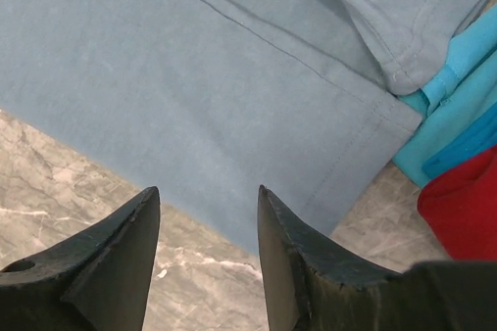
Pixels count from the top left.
The red t-shirt @ (x=478, y=200): nearer than 300mm to the end effector's fingertips? Answer yes or no. yes
Should the hand be moved left or right to match up with the teal t-shirt @ (x=478, y=84)? Answer in a sentence. From the hand's current position, the teal t-shirt @ (x=478, y=84) is to the right.
how far forward must the claw go to be level with the teal t-shirt @ (x=478, y=84)
(in millimetres) Roughly is fine. Answer in a sentence. The forward offset of the teal t-shirt @ (x=478, y=84) from the gripper's fingertips along the gripper's pointing direction is 68mm.
